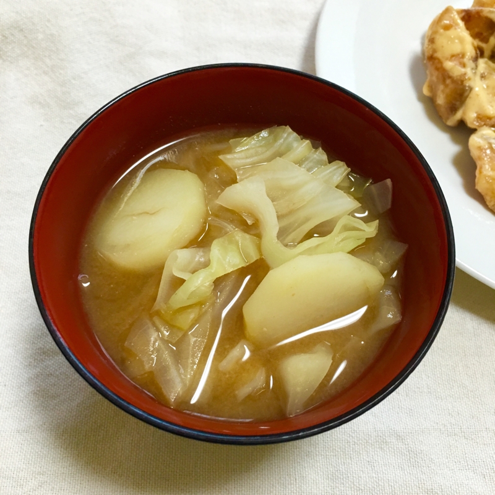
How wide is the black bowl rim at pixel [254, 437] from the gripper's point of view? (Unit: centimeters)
about 10.1 cm
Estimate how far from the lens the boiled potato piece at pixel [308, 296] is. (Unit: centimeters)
about 18.4 cm
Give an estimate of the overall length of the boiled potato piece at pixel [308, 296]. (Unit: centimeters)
about 4.0 cm
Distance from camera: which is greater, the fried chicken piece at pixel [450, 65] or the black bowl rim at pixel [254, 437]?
the fried chicken piece
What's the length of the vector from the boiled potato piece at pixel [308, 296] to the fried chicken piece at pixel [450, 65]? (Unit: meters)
about 0.107 m
